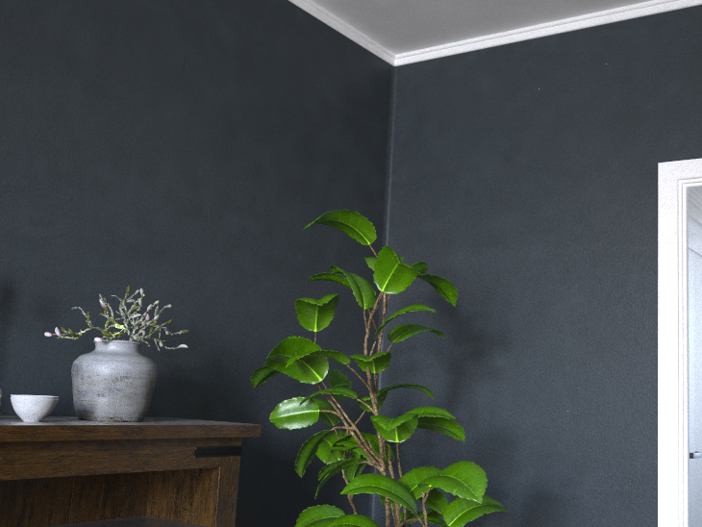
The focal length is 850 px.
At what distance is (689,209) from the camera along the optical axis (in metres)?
3.62

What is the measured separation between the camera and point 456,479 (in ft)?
7.78

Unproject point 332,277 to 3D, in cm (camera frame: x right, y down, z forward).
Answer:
(-6, 5, 295)

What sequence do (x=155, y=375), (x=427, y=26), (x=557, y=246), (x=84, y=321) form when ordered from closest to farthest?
1. (x=155, y=375)
2. (x=84, y=321)
3. (x=557, y=246)
4. (x=427, y=26)

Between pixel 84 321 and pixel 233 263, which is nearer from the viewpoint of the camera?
pixel 84 321

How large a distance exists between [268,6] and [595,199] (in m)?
1.61

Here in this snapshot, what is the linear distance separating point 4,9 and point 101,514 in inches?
62.8

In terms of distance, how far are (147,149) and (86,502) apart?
3.93 feet

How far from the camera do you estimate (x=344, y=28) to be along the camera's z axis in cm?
402

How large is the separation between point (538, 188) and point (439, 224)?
52 cm

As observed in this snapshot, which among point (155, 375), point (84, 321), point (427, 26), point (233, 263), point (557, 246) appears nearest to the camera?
point (155, 375)

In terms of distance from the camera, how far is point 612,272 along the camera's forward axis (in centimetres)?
351

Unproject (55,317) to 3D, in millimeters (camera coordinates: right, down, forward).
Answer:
(-921, 170, 2729)

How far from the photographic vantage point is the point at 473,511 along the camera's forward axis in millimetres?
2634

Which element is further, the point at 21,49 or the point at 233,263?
the point at 233,263

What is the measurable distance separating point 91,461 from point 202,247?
1.11 m

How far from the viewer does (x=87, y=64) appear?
2862 mm

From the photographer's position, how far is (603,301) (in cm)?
352

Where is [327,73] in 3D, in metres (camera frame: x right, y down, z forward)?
(-0.11, -0.87, 3.91)

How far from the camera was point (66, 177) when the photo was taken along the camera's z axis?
2783mm

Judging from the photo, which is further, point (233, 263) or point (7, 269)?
point (233, 263)

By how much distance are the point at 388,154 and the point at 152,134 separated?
151 cm

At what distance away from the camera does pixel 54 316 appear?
2726 millimetres
